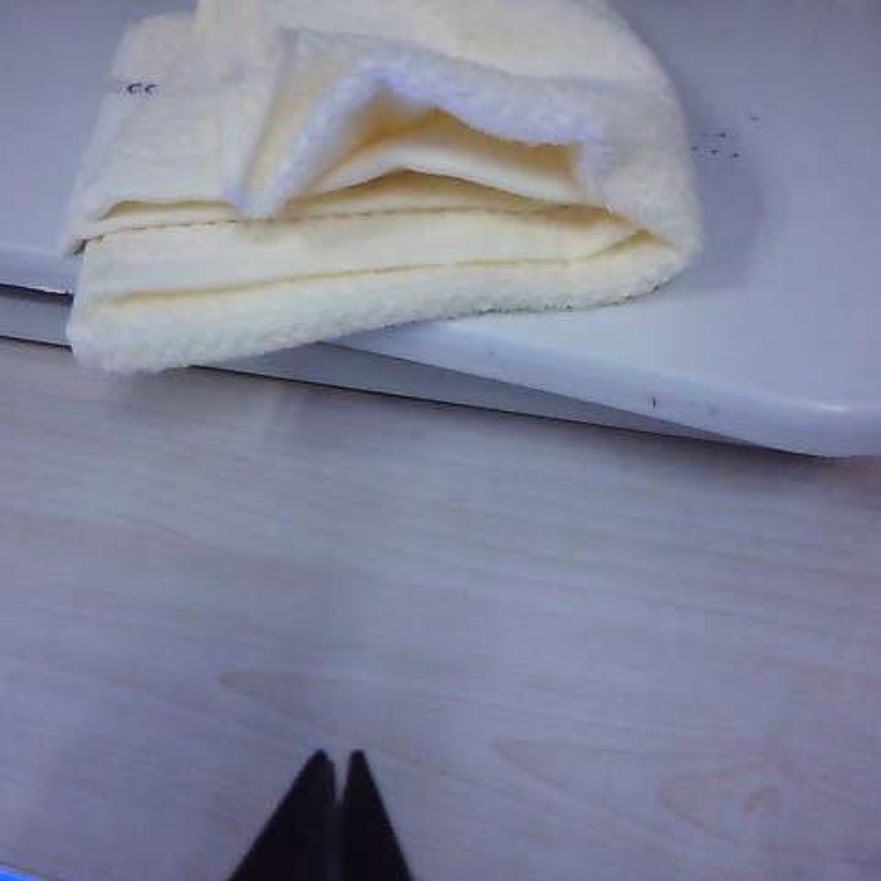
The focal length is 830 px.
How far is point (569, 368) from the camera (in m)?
0.23
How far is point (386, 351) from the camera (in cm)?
24.6
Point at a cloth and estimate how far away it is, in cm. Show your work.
Position in the image: (311, 169)
Edges: (73, 201), (679, 112)
Size in pixels = sqrt((679 - 73)^2 + (201 - 112)^2) = 613 px
True size ≈ 18.0 cm
Depth = focal length * true size / size in pixels = 830 * 18.0 / 613 = 24.4 cm
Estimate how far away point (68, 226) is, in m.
0.27
